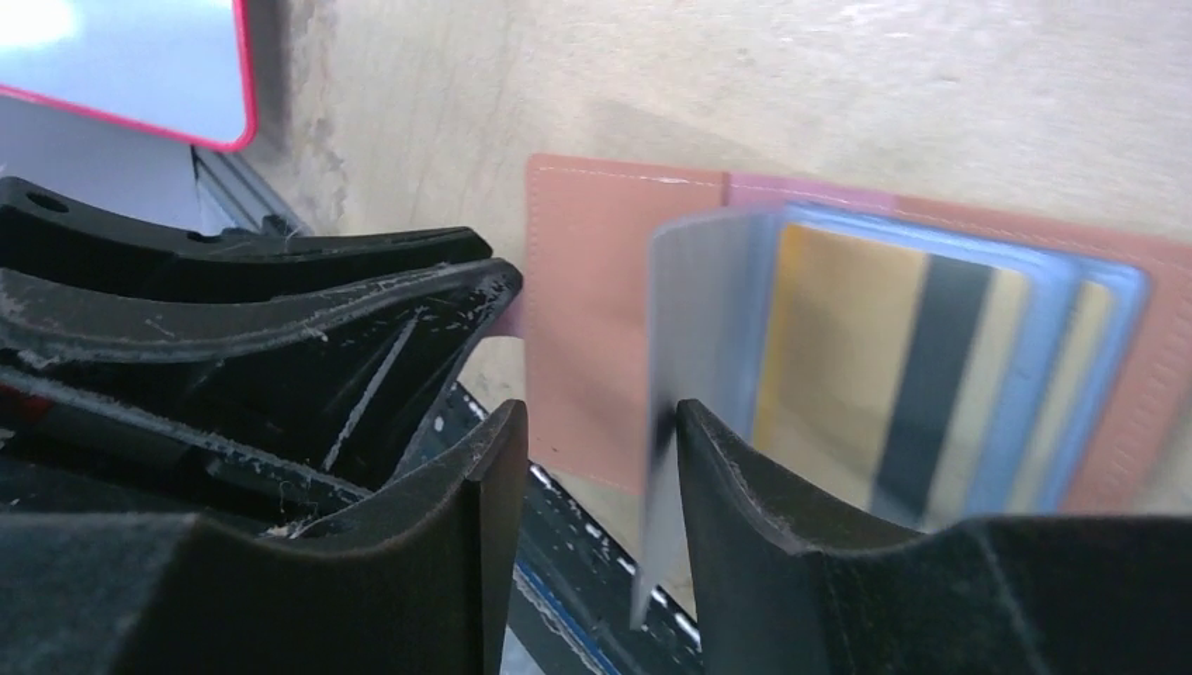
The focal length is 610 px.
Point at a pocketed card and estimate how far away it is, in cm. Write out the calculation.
Position in the image: (921, 310)
Edge pixels: (766, 343), (1039, 402)
Apparent size = √((1039 - 766)² + (402 - 343)²) = 279 px
Real size ≈ 6.0 cm
Distance = focal length · real size / apparent size = 610 · 6.0 / 279 = 13.1 cm
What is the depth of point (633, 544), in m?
0.243
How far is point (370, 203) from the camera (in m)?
0.333
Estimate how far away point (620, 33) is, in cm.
18.2
